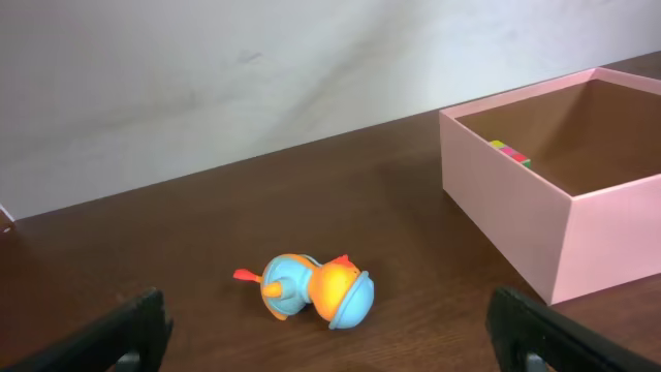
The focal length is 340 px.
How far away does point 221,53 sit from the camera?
54.0 cm

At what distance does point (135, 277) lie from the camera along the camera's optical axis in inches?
15.84

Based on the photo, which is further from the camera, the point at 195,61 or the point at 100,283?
the point at 195,61

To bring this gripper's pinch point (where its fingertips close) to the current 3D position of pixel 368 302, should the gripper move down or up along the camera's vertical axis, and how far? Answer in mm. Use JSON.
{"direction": "down", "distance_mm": 58}

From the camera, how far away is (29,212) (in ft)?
2.061

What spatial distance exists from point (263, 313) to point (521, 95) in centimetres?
35.0

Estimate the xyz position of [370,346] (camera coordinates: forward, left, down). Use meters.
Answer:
(0.261, -0.030, 0.125)

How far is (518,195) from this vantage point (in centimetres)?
25.6

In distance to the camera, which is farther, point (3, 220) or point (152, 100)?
point (3, 220)

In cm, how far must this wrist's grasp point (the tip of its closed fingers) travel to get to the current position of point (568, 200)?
18.3

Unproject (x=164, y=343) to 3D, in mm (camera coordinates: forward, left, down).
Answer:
(94, 47, 44)

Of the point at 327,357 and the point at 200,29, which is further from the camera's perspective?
the point at 200,29

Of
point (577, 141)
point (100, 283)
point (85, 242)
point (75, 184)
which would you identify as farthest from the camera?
point (75, 184)

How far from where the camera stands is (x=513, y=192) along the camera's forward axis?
0.261m

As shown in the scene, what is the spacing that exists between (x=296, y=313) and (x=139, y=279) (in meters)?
0.220

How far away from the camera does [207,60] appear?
54.2 centimetres

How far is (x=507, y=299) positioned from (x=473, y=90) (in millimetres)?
621

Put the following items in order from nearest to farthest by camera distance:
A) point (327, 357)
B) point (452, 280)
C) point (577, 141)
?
point (327, 357) < point (452, 280) < point (577, 141)

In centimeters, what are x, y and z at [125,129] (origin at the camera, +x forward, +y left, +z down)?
(57.7, 35.9, -9.9)

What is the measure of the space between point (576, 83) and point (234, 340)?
17.33 inches

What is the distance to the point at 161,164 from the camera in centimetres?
61.7

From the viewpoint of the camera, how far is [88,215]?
58.2cm

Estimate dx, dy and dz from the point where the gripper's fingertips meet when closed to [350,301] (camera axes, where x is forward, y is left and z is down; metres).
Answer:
(0.163, -0.015, 0.054)

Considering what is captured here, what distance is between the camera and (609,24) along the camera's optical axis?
1.965 ft

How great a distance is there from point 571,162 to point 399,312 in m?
0.252

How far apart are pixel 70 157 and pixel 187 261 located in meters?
0.369

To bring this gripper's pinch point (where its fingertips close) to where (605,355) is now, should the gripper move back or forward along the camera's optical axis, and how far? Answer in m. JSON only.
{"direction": "back", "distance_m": 0.037}
